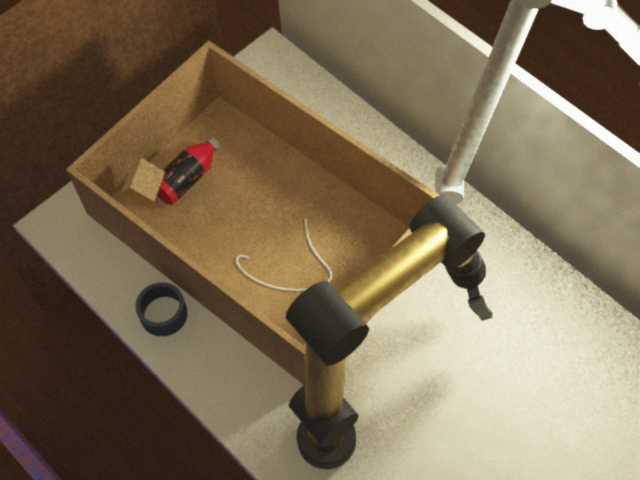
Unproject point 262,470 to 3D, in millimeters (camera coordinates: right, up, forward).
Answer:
(-103, -413, 1864)

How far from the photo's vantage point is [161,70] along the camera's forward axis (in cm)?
255.1

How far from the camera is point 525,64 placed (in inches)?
126.47

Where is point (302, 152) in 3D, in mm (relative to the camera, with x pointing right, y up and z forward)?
(-37, 183, 2178)

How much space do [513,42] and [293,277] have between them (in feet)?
2.289

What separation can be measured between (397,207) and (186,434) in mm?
980

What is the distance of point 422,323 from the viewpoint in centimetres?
198.9

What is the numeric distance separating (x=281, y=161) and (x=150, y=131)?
0.908 feet

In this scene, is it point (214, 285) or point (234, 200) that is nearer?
point (214, 285)

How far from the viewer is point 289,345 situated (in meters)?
1.809

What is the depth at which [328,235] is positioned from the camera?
2086 millimetres

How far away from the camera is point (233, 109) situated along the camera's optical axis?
2245mm

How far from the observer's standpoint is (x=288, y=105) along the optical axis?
6.763ft

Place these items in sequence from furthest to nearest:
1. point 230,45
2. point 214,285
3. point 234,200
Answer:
point 230,45 → point 234,200 → point 214,285

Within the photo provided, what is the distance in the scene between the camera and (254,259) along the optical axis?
2.067m

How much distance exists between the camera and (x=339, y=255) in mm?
2063

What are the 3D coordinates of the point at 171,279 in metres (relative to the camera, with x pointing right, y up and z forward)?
(-0.292, -0.078, 2.046)

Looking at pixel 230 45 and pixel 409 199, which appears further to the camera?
pixel 230 45

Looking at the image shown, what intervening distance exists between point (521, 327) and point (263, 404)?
1.673ft

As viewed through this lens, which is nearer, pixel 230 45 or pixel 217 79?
pixel 217 79

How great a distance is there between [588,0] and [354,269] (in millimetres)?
711

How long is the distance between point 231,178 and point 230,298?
38.8cm

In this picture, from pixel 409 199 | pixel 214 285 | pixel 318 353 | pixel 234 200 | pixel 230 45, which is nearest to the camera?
pixel 318 353
